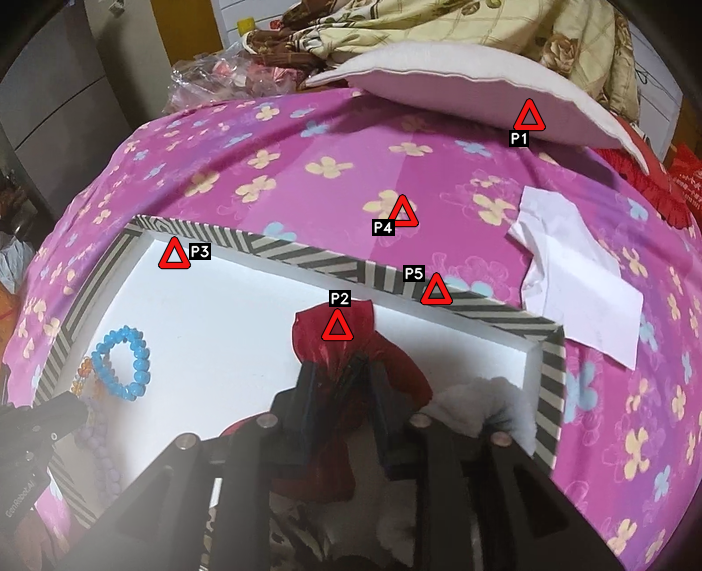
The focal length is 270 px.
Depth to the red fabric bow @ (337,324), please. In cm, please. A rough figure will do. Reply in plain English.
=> Its depth is about 14 cm.
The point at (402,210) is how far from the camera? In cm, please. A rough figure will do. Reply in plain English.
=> Maybe 20 cm.
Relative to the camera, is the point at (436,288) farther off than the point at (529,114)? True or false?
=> false
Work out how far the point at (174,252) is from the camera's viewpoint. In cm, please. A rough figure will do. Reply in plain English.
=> About 20 cm from the camera.
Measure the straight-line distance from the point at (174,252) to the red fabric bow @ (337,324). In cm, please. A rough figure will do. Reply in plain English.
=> ~16 cm
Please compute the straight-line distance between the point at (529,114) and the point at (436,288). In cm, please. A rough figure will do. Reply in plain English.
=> Estimated: 27 cm.
